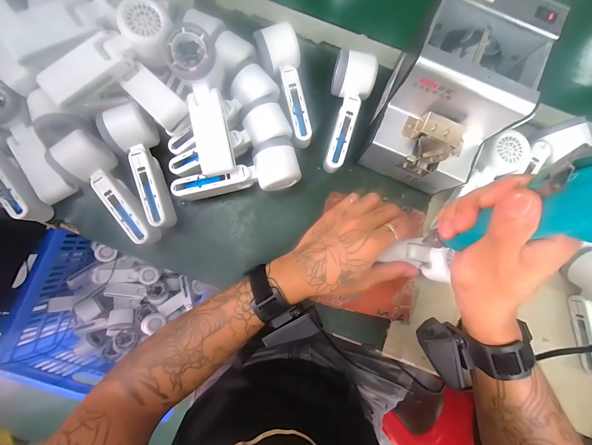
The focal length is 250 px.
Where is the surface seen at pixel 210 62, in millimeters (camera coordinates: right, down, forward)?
(-99, -185, 292)

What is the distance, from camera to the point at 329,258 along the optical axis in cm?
26.8

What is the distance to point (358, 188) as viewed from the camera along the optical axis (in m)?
0.373

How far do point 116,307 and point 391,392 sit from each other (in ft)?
2.432

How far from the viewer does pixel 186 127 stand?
0.332 metres

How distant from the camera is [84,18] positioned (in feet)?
0.967

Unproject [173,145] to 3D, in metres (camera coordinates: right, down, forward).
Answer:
(-0.161, -0.100, 0.329)

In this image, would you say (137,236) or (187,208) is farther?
(187,208)

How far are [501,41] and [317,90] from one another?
0.684 ft

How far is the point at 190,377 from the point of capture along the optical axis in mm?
270

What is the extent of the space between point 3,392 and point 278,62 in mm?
1393

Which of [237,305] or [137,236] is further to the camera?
[137,236]

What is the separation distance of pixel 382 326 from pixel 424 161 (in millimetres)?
225

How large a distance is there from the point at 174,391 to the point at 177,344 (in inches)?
1.89

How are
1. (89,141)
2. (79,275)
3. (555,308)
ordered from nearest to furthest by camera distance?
(89,141), (555,308), (79,275)

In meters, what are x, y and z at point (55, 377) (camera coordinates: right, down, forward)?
(-0.575, 0.369, 0.601)

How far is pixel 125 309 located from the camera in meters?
0.709

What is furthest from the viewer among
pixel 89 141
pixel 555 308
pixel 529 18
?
pixel 555 308

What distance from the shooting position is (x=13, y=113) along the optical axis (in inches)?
12.62

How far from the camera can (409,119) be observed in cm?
29.9

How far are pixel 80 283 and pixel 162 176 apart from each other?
0.625 m

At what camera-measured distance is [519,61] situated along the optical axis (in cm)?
27.5
